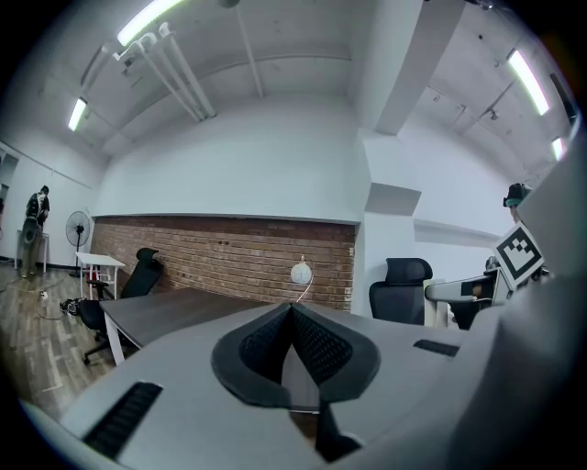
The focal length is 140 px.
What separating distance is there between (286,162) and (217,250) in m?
0.971

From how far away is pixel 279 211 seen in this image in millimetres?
1004

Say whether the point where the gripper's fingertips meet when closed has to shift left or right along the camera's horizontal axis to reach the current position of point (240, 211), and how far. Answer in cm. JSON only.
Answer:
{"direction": "left", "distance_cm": 40.2}

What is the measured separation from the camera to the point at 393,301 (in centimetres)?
65.2

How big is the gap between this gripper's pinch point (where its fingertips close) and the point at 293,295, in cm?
100.3

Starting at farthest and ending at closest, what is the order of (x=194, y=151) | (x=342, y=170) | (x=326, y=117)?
(x=194, y=151)
(x=326, y=117)
(x=342, y=170)

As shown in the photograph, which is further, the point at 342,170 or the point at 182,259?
the point at 182,259

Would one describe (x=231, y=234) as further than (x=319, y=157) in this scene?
Yes

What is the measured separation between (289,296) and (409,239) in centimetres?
99.5

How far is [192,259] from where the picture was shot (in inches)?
46.00

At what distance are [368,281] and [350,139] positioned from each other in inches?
48.06

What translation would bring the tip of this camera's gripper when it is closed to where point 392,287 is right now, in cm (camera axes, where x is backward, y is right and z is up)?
(-56.5, 57.7, -24.2)

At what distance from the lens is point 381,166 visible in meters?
0.765

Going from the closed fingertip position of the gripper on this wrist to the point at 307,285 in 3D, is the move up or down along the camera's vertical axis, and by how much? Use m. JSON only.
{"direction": "down", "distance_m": 0.327}

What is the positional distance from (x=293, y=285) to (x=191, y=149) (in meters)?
1.852

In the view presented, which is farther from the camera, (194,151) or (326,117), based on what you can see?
(194,151)

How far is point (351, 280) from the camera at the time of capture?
1.005 meters

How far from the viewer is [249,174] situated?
1085 millimetres

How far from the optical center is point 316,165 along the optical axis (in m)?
1.041

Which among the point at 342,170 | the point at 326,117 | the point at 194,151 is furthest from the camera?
the point at 194,151

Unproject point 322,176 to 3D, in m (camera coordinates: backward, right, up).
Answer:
(-1.020, 0.243, 0.472)

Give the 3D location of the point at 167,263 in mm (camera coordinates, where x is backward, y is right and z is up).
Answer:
(-1195, -1345, -294)

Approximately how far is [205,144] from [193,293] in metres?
1.522

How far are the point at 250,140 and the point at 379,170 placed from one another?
1.154 meters

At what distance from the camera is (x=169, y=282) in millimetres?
1156

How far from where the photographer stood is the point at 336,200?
38.51 inches

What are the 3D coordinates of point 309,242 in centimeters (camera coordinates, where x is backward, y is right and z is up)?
(-108.5, 14.4, -4.7)
